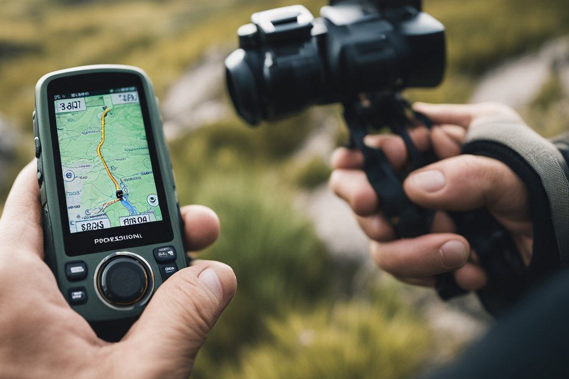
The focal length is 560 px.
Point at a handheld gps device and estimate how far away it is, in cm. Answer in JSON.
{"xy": [106, 192], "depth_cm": 35.0}
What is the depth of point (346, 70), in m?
0.36
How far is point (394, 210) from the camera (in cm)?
37.5
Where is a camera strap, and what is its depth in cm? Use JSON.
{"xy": [422, 218], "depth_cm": 39.8}
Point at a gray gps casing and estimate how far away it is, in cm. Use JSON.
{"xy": [58, 216], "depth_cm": 33.2}
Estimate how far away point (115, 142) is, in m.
0.36
